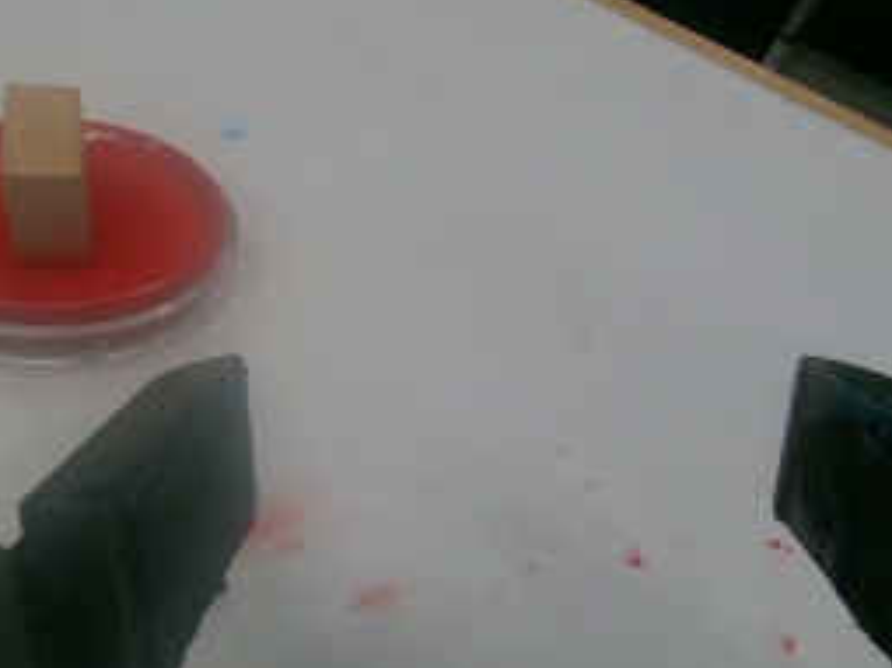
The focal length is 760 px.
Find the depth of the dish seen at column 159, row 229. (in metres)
0.183 m

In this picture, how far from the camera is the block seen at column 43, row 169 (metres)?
0.152 m

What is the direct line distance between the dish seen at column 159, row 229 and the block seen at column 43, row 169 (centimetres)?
3.4 cm

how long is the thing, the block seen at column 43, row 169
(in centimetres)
4.0 cm

